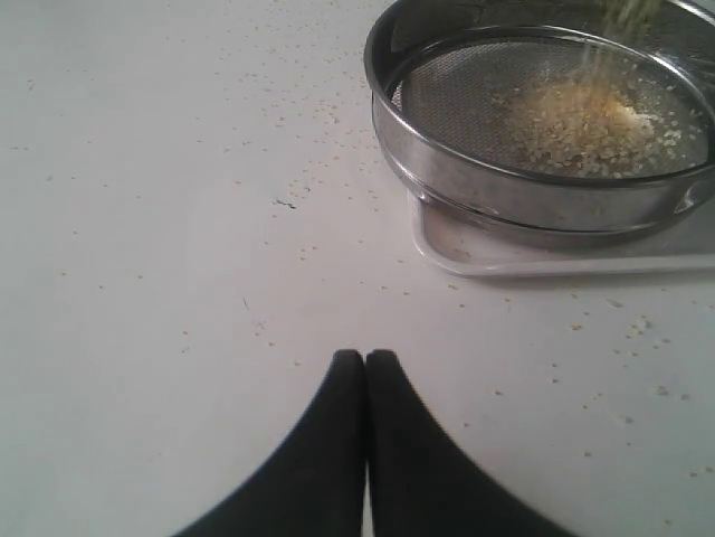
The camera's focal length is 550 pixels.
Q1. please estimate depth for pixel [335, 440]
[meters] Reply in plain English.
A1. The camera is separated from pixel [335, 440] by 0.081 metres.

Q2. Looking at this photo, what's the depth of the sieve at [503, 194] (meters)? Reply in plain English.
A2. From the viewpoint of this photo, the sieve at [503, 194] is 0.248 metres away.

Q3. Which one is less deep in the scene, the white tabletop at [169, 224] or pixel [39, 138]? Reply in plain English.
A3. Looking at the white tabletop at [169, 224] and pixel [39, 138], what sits nearer the lens is the white tabletop at [169, 224].

Q4. Quick one: the tray at [536, 261] or the grains at [581, 118], which is farther out from the camera? Reply in plain English.
A4. Between the grains at [581, 118] and the tray at [536, 261], the more distant from the lens is the grains.

Q5. What's the depth to pixel [635, 402] (meters)? Reply in plain English.
A5. The distance between the lens and pixel [635, 402] is 0.224 metres.

